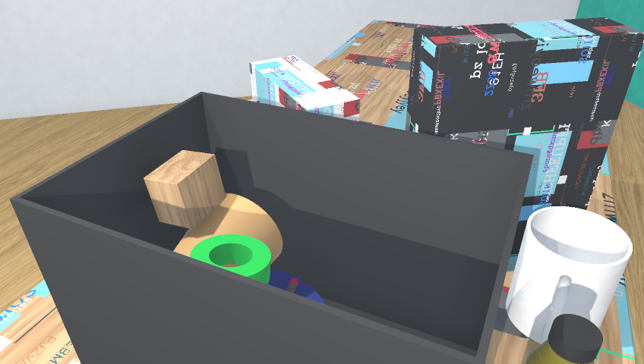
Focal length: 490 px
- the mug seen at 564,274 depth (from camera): 43.2 cm.
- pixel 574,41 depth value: 42.5 cm.
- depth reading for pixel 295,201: 47.9 cm.
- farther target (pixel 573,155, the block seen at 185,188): Pixel 573,155.
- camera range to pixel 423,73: 44.3 cm.
